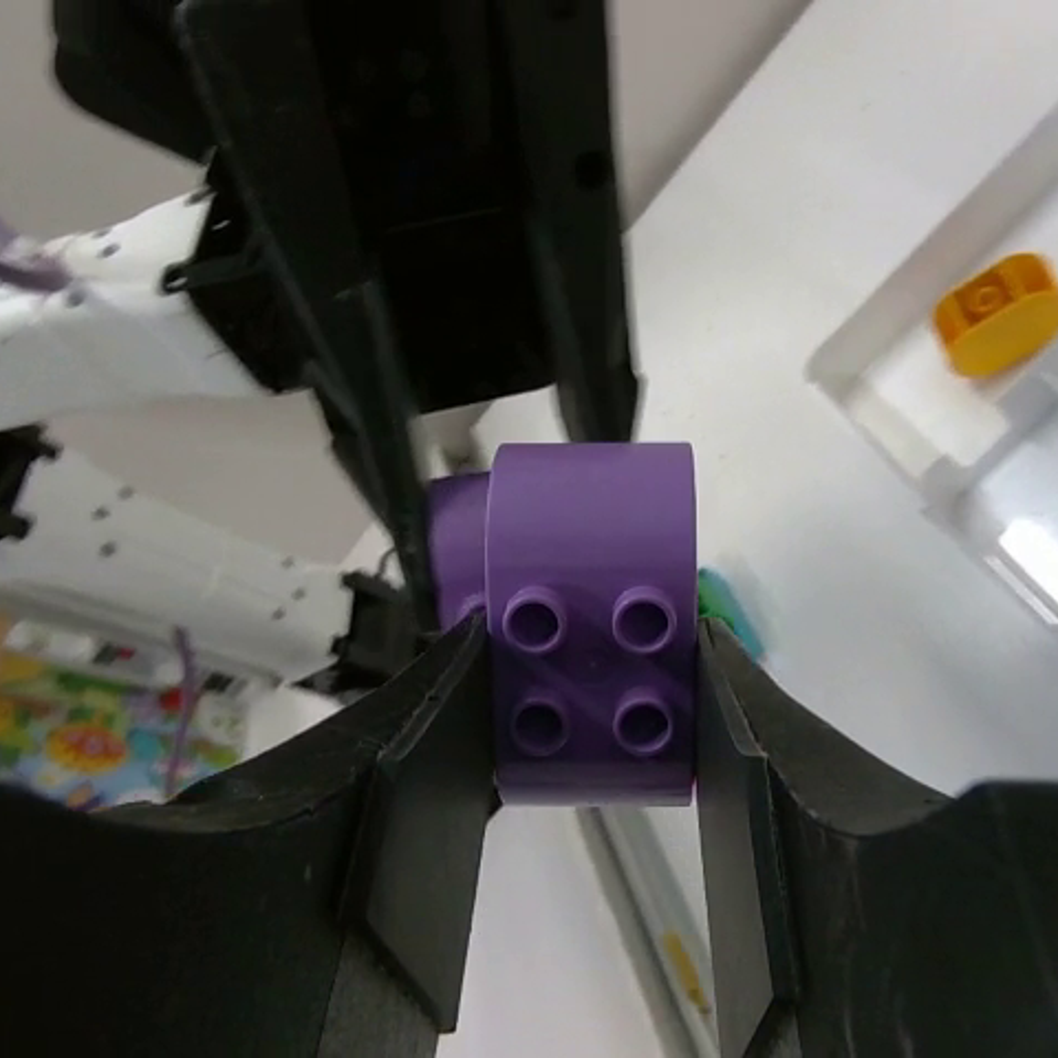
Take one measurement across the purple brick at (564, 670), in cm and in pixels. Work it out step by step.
True span: about 5.7 cm
Endpoints: (564, 444), (564, 803)
Apparent span = 803 - 444 = 359 px
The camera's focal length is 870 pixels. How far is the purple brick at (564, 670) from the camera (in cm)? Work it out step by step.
Distance from the camera = focal length * true span / apparent span = 870 * 5.7 / 359 = 13.8 cm
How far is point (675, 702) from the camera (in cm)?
13.1
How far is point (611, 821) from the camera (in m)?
0.53
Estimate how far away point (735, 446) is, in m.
0.58
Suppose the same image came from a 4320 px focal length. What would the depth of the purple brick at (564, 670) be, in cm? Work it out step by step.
Distance from the camera = focal length * true span / apparent span = 4320 * 5.7 / 359 = 68.6 cm
